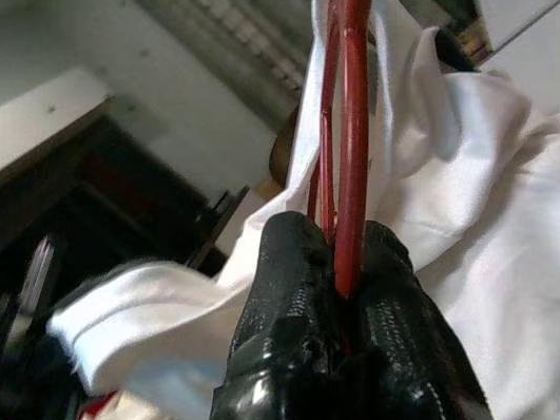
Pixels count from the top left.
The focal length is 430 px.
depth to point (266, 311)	6.2cm
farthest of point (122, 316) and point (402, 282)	Point (122, 316)
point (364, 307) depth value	6.4cm
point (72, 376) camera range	20.0cm
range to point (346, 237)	6.6cm
